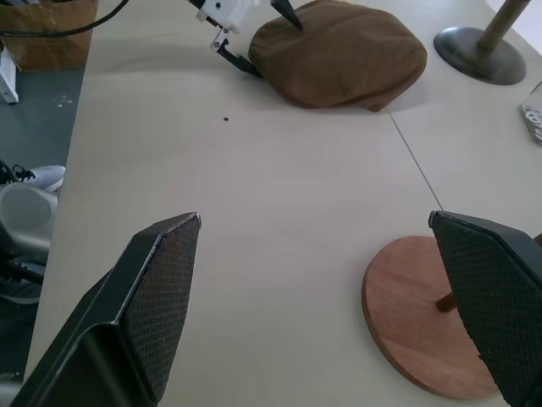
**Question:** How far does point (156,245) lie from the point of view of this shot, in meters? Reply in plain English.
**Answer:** From where the picture was taken, point (156,245) is about 0.073 meters away.

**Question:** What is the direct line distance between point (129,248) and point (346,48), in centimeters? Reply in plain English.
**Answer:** The vector from point (129,248) to point (346,48) has a length of 42.2 centimeters.

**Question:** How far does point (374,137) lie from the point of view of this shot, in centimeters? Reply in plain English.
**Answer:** The z-distance from the camera to point (374,137) is 41.8 centimeters.

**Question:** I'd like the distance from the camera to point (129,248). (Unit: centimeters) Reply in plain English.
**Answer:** From the lens, point (129,248) is about 7.3 centimeters away.

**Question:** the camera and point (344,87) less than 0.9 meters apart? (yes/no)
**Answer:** Yes

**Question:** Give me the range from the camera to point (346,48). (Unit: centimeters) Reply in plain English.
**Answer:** Measured from the camera, point (346,48) is 41.8 centimeters away.

